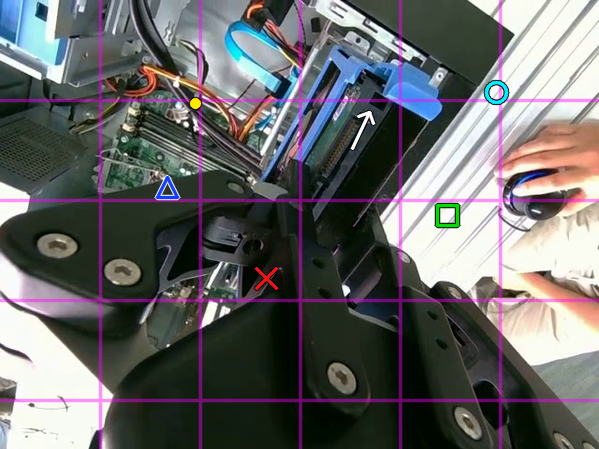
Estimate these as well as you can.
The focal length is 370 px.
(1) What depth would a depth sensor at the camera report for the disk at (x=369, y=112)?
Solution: The depth is 12.7 centimetres.
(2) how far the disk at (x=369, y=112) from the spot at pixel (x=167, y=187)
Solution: Close to 7.3 centimetres.
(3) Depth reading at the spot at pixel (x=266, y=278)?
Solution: Estimated at 10.4 centimetres.
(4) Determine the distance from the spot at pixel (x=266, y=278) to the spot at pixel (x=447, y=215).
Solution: About 43.3 centimetres.
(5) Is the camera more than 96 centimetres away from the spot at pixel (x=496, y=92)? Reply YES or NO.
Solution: NO
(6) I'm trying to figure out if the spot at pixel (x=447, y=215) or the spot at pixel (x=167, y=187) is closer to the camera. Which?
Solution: Pretty sure it's the spot at pixel (x=167, y=187).
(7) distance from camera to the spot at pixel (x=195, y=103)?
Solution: Estimated at 34.5 centimetres.
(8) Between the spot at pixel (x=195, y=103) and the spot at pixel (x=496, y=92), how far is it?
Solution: It comes to 32.2 centimetres.
